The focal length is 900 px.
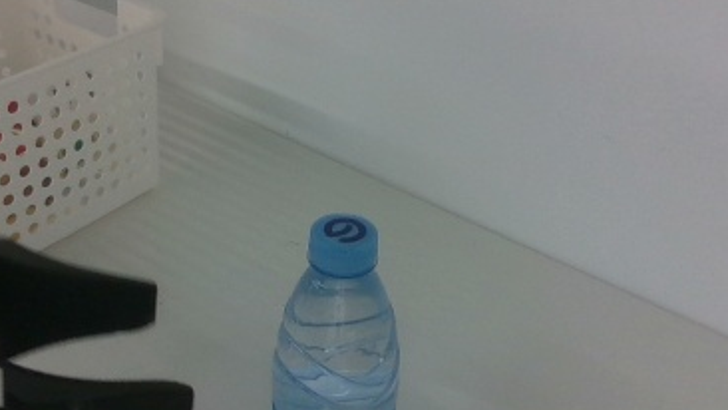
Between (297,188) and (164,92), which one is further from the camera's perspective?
(164,92)

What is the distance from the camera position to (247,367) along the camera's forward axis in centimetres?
56.4

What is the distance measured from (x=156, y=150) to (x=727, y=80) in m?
0.417

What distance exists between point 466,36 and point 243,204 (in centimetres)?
21.8

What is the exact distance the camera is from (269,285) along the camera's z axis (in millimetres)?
633

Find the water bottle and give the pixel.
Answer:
(337, 369)

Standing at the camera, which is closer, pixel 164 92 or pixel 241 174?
pixel 241 174

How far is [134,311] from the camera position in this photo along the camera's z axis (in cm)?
39.1

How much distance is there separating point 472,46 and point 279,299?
0.223 metres

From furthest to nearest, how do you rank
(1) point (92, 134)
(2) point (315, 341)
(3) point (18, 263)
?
(1) point (92, 134)
(2) point (315, 341)
(3) point (18, 263)

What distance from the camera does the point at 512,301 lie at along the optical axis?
0.633 m

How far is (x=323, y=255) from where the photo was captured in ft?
1.272

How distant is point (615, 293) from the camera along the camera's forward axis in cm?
64.7

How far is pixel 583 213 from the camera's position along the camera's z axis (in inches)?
25.27

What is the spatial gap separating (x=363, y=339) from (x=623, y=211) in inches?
11.05

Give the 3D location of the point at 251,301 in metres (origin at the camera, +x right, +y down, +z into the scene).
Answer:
(-0.078, 0.067, 0.618)

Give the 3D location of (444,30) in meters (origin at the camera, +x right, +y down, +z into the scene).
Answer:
(0.057, -0.124, 0.653)

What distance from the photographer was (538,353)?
589 mm
